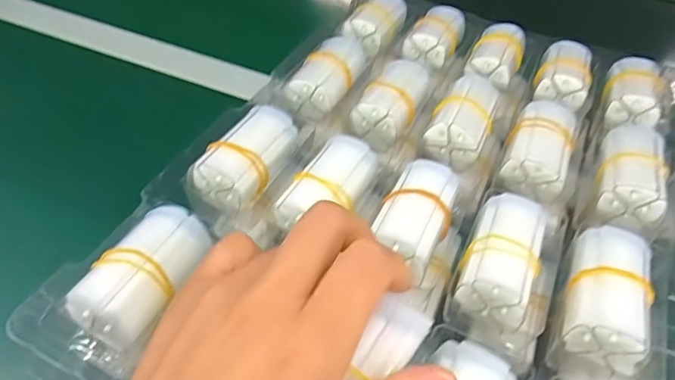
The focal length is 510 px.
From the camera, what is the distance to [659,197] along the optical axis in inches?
11.13

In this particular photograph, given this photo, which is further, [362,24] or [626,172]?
[362,24]

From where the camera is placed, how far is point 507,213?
0.273m

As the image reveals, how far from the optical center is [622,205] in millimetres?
295

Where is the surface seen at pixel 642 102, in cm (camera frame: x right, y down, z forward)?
(21.3, -6.1, 35.5)

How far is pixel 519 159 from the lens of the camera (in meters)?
0.303

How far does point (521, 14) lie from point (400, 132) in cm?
98.8

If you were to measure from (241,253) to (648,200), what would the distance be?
0.757 feet

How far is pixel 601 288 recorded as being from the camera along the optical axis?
0.791ft

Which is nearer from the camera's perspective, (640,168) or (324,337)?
(324,337)

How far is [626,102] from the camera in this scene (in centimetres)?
35.8

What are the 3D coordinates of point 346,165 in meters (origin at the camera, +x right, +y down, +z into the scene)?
(0.005, -0.014, 0.293)

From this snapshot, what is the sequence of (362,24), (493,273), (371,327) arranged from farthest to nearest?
(362,24) > (493,273) > (371,327)

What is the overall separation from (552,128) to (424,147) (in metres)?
0.081

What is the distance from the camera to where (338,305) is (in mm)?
160

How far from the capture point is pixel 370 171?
30.0 cm

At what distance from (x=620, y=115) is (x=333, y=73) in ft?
0.686

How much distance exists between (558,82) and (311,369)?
306 millimetres

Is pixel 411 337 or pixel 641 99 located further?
pixel 641 99

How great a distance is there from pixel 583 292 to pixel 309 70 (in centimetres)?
21.7

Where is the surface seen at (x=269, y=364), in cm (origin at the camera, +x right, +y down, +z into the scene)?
(-2.0, 5.2, 15.1)

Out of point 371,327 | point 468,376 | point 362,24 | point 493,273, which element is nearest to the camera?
point 371,327

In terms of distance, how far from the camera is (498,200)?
28.0 cm
